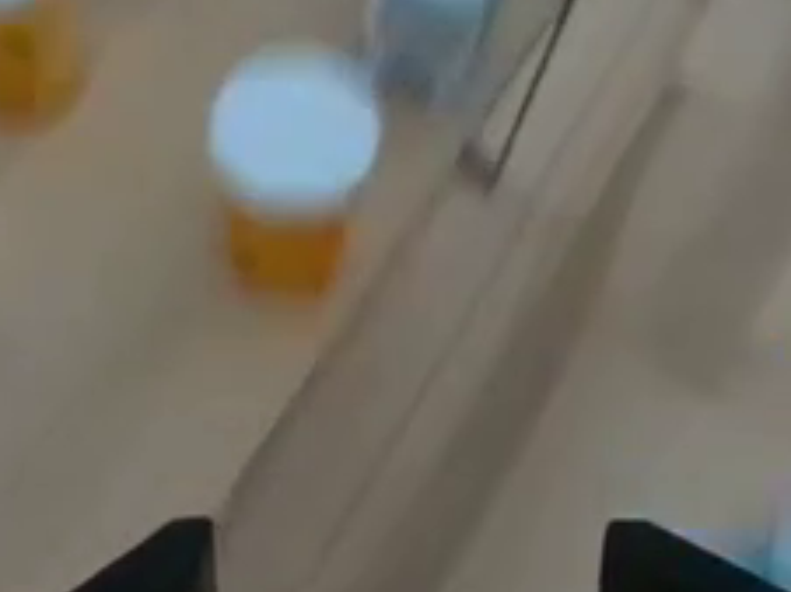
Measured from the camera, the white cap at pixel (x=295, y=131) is 12 in away.
